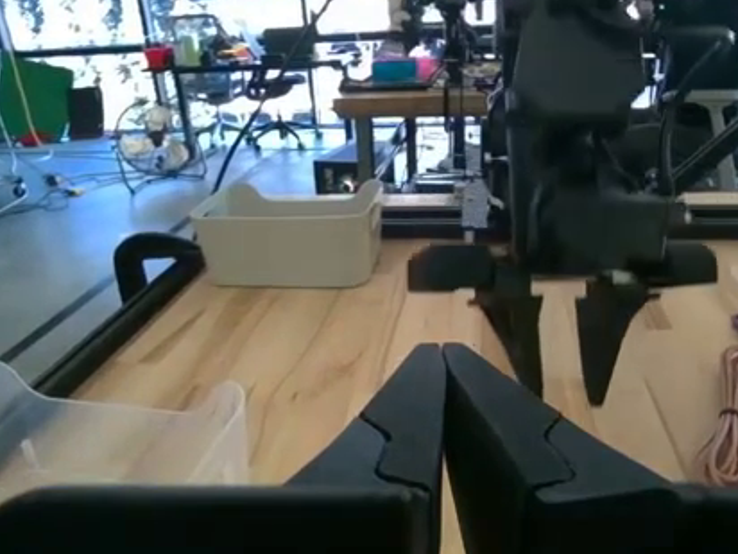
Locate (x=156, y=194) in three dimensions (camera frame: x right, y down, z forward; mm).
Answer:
(-1392, -542, 3859)

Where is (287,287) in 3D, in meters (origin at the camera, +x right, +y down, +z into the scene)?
(-0.087, 0.012, 0.631)

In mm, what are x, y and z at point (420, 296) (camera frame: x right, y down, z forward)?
(52, 20, 592)

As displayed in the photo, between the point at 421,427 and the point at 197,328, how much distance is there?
0.522 meters

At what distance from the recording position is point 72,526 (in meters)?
0.036

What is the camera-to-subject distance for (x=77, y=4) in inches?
154.88

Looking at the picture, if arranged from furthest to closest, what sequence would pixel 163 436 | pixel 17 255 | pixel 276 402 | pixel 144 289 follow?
1. pixel 17 255
2. pixel 144 289
3. pixel 276 402
4. pixel 163 436

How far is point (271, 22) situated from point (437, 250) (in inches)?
150.57

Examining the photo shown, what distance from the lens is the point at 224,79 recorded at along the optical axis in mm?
3733

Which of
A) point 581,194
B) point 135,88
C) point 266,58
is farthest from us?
point 135,88

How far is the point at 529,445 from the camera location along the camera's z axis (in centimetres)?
6.7

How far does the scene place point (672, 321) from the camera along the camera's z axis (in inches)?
20.13

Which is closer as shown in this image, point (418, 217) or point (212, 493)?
point (212, 493)

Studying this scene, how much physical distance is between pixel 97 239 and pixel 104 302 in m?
0.838

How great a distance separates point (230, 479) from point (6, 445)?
0.583 feet

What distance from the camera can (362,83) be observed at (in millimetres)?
2086

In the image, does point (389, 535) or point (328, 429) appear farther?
point (328, 429)

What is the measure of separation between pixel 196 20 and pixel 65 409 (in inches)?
148.18

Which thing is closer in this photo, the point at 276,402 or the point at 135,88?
the point at 276,402

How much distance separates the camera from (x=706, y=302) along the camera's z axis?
540 millimetres

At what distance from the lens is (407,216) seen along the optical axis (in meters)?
0.761

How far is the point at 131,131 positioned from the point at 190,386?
3.951 meters

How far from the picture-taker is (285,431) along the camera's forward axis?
0.419 m
